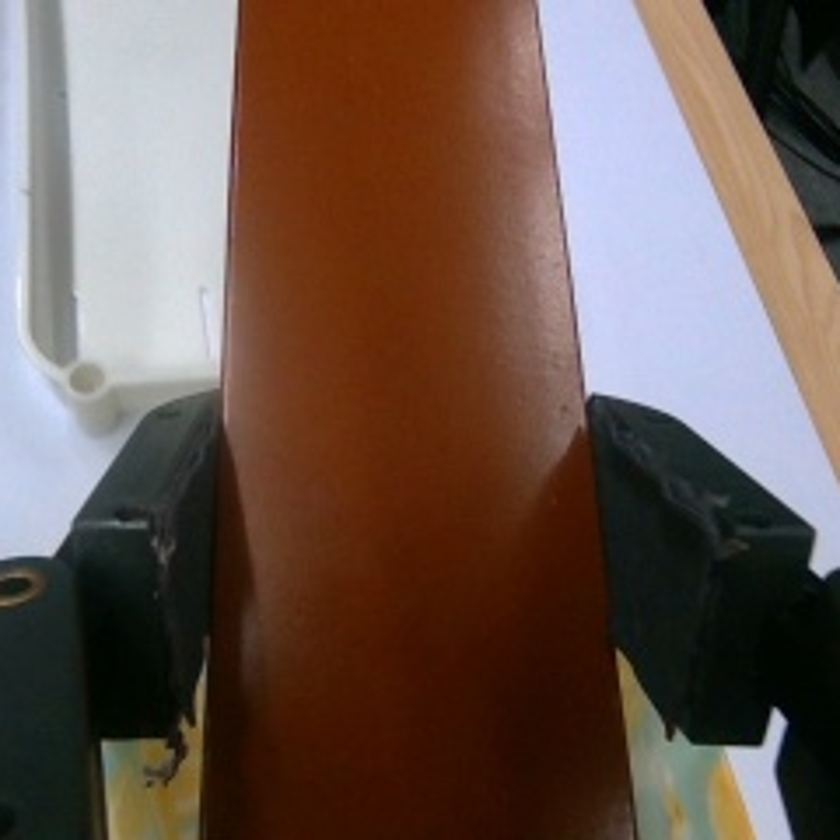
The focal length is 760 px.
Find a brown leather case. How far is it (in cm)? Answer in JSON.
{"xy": [418, 719], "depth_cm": 8.0}
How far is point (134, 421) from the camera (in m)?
0.302
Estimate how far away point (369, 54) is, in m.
0.102
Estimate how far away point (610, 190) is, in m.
0.408
